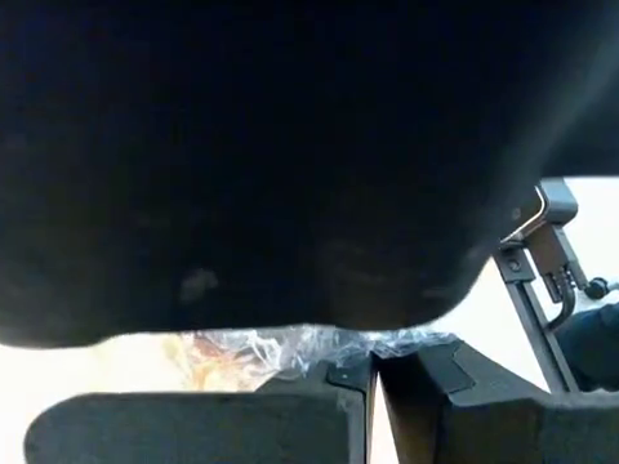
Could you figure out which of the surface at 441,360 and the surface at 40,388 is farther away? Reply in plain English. the surface at 40,388
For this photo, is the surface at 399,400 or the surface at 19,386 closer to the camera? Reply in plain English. It looks like the surface at 399,400 is nearer.
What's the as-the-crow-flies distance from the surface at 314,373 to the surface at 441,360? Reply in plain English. The distance is about 21 millimeters.
